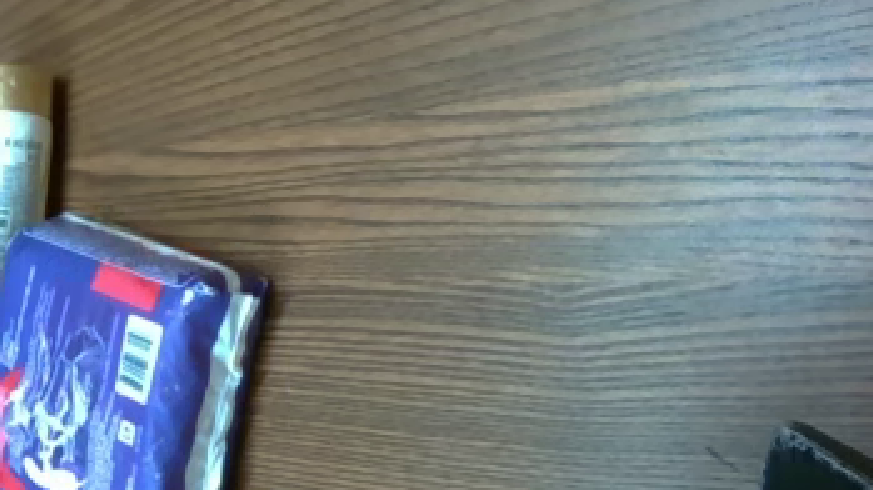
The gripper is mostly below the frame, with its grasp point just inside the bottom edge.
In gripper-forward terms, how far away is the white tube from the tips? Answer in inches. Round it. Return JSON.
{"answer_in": 12}
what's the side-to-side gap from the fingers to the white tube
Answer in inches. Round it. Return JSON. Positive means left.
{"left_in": 7}
